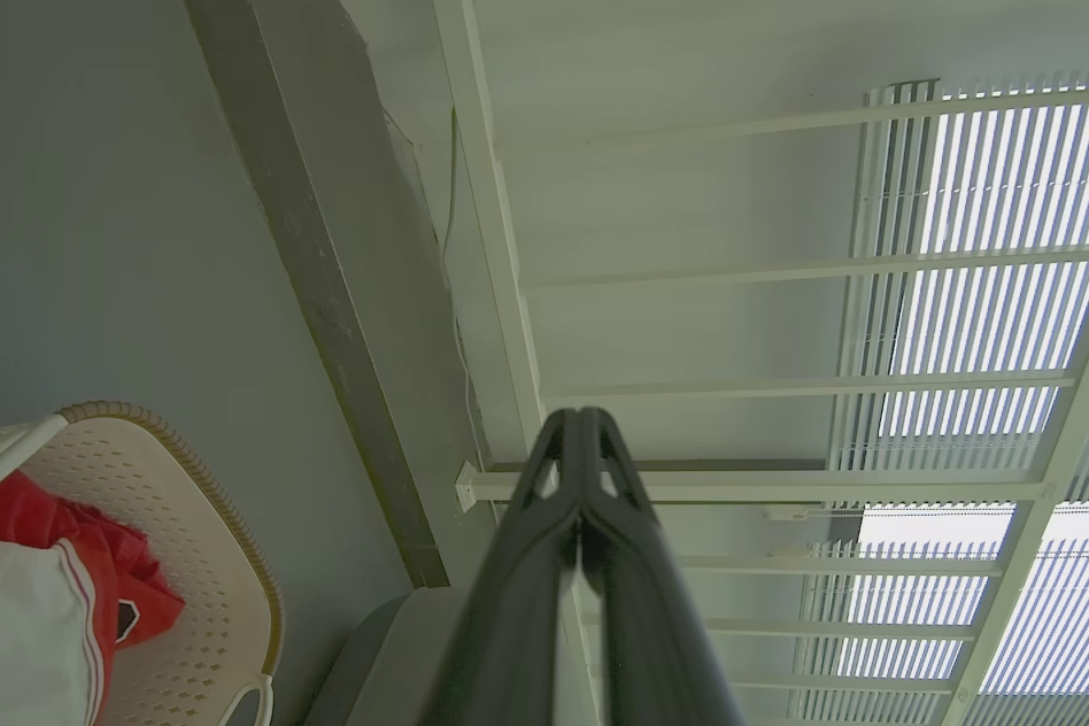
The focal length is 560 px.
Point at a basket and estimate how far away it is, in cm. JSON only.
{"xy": [101, 452], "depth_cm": 38.7}
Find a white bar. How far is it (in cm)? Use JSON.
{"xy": [893, 383], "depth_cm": 84.9}
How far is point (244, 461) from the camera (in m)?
0.630
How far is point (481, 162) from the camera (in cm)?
73.6
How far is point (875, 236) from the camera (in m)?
0.808
